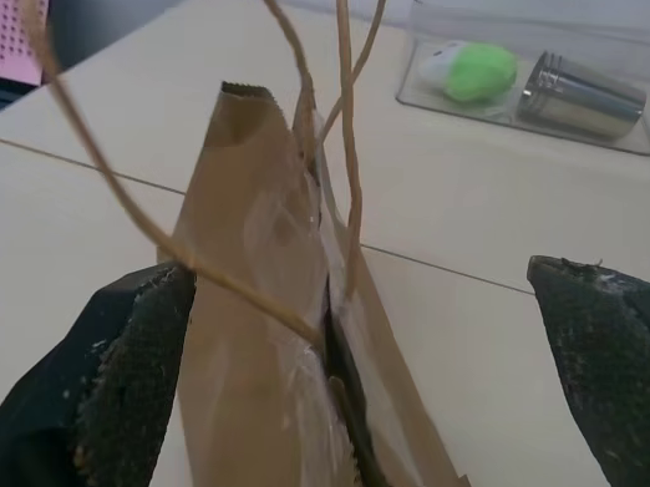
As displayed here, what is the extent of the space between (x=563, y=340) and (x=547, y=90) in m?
0.422

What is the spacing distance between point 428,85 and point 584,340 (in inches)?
16.98

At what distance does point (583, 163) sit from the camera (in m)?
0.428

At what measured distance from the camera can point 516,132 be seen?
1.492ft

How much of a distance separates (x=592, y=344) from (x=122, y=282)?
0.078 metres

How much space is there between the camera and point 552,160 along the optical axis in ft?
1.402

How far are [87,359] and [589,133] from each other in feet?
1.611

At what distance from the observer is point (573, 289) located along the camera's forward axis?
8.7cm

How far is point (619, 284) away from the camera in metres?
0.078

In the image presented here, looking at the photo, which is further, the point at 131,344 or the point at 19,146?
the point at 19,146

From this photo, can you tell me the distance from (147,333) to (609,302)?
0.072 meters

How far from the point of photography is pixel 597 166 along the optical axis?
0.428 metres

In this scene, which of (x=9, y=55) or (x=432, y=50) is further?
(x=9, y=55)

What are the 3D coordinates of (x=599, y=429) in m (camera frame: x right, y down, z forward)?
(0.044, 0.030, 0.079)

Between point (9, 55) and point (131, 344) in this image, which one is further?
point (9, 55)

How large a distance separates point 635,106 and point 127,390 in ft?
1.625

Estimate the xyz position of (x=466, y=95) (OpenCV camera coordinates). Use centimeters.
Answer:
(13.6, -14.3, 46.8)

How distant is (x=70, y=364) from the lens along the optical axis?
0.063 metres

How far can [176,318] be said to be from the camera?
0.092 meters

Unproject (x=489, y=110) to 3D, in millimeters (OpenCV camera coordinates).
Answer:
(158, -128, 466)

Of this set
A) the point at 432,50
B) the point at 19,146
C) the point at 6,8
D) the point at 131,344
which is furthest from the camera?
the point at 6,8

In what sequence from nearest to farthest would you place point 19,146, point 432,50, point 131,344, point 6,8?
point 131,344 < point 19,146 < point 432,50 < point 6,8

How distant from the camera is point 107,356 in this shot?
0.064 m
